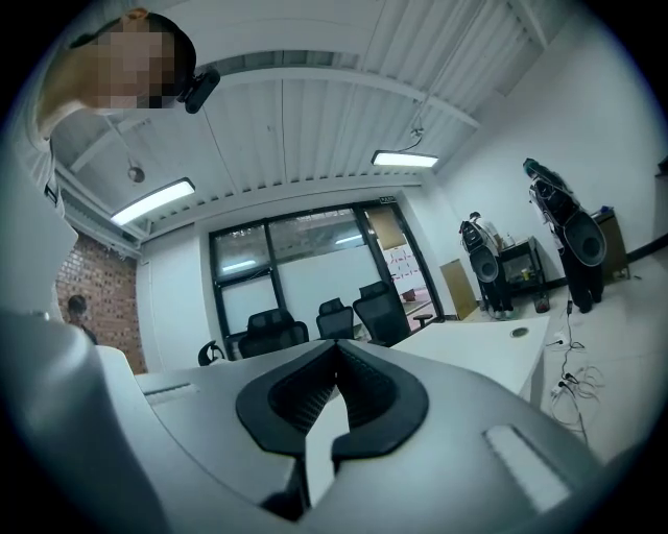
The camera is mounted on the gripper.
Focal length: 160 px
shallower of pixel (410,191) and pixel (294,187):
pixel (294,187)
pixel (418,271) depth:
8.4 ft
depth reading for pixel (378,174):
8.3 ft
Euclidean distance pixel (452,176) to pixel (418,271):
6.2 ft
dist pixel (351,283) to pixel (294,187):
5.4 ft
measured depth of pixel (452,176):
7.4 ft
measured distance pixel (432,250) to pixel (378,174):
5.3 ft
